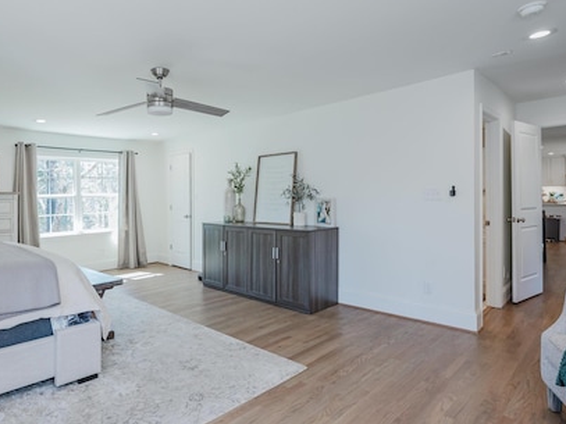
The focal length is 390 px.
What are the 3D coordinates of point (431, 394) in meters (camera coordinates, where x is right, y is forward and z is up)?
(0.92, 2.57, -1.16)

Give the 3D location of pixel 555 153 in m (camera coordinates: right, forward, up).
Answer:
(7.50, 12.36, 1.58)

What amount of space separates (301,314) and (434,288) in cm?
133

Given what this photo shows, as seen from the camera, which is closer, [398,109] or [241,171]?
[398,109]

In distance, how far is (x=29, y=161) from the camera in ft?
17.8

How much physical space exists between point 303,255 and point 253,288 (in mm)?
900

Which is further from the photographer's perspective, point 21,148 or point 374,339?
point 21,148

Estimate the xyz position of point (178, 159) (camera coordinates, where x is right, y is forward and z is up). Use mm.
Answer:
(-1923, 6943, 952)

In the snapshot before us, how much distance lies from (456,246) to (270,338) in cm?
194

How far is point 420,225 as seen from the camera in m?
4.13

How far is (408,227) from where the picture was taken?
4.21m

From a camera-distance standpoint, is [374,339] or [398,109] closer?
[374,339]

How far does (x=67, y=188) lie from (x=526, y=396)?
6.36 m

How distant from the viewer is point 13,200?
5128 mm

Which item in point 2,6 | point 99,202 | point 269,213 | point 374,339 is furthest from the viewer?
point 99,202

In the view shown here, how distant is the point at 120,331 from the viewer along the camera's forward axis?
3383 millimetres

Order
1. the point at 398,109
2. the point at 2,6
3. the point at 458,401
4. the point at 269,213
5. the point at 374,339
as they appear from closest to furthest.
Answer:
the point at 2,6 → the point at 458,401 → the point at 374,339 → the point at 398,109 → the point at 269,213

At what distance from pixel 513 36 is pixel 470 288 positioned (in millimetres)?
2063

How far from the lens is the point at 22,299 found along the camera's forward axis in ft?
7.01

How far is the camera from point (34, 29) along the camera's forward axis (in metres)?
2.36

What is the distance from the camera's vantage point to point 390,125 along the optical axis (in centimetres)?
429

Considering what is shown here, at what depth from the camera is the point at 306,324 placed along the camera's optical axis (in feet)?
12.7

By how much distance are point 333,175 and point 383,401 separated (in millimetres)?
2791
